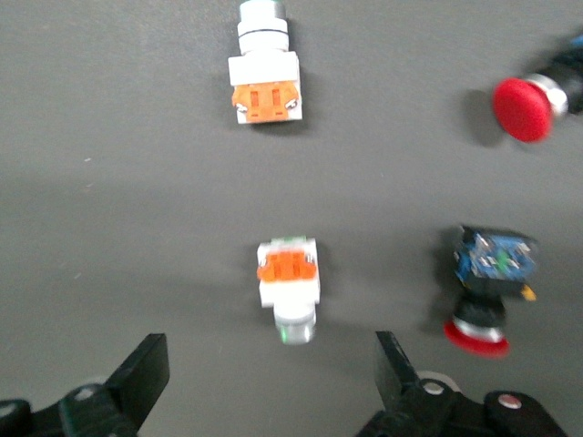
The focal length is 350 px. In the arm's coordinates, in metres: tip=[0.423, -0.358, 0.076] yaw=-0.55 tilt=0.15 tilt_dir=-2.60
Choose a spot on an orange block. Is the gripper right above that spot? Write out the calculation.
Orange block: at (289, 289)
Where the gripper would land: (283, 302)
Gap right in the picture: about 0.003 m
Gap up in the picture: about 0.008 m
Picture right, in the arm's axes = (cos(yaw), sin(yaw)) = (cos(-0.55), sin(-0.55)) = (0.853, -0.523)
Picture up, in the arm's axes = (-sin(yaw), cos(yaw)) = (0.523, 0.853)
Move = gap right * picture right + gap up * picture up = 0.003 * (0.853, -0.523) + 0.008 * (0.523, 0.853) = (0.007, 0.005) m
New position = tip + move = (0.423, -0.358) + (0.007, 0.005) = (0.430, -0.353) m
Distance to move = sqrt(0.007^2 + 0.005^2) = 0.009 m
Lined up (within 0.02 m)? 0.009 < 0.02, so yes
